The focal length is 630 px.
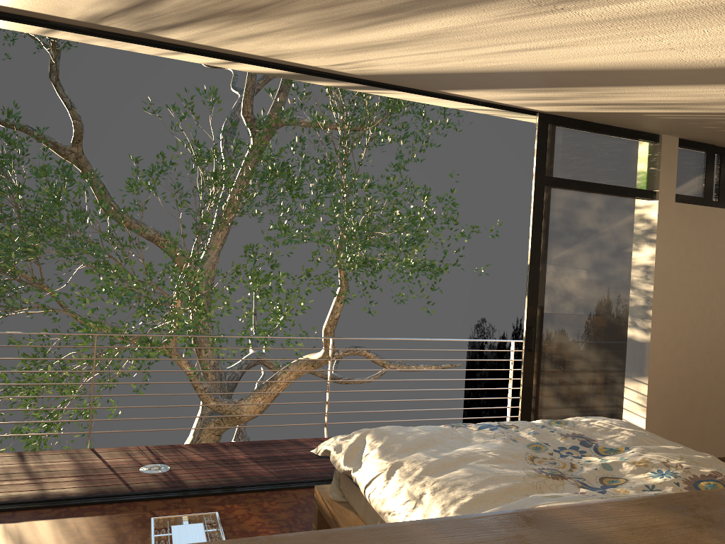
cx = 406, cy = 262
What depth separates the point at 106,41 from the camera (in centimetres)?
370

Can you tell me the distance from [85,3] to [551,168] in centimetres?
297

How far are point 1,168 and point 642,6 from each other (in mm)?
9277

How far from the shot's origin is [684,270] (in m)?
4.81

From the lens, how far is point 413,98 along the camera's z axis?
4.54 m

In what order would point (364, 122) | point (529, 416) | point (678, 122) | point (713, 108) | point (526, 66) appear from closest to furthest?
1. point (526, 66)
2. point (713, 108)
3. point (678, 122)
4. point (529, 416)
5. point (364, 122)

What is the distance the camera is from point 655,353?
15.5ft

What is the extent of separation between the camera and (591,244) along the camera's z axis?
451 centimetres

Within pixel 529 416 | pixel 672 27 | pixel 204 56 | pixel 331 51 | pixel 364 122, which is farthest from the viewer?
pixel 364 122

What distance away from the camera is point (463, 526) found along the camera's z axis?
0.92 metres

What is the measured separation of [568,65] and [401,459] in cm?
180

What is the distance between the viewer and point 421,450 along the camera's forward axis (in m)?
2.65

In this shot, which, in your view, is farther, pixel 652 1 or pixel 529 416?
pixel 529 416

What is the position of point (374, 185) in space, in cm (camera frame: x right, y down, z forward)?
(-41, -98, 797)

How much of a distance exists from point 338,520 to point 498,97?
259 cm

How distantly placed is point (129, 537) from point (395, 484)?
147 cm

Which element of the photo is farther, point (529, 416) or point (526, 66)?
point (529, 416)

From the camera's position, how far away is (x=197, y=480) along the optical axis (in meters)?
3.72

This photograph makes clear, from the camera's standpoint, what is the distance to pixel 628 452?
9.04 feet

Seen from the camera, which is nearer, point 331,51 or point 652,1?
point 652,1

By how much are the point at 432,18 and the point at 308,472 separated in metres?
2.92

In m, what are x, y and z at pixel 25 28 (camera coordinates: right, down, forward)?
(-2.20, -1.35, 3.62)

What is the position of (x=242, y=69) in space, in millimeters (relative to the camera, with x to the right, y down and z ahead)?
(-1093, -1293, 4182)
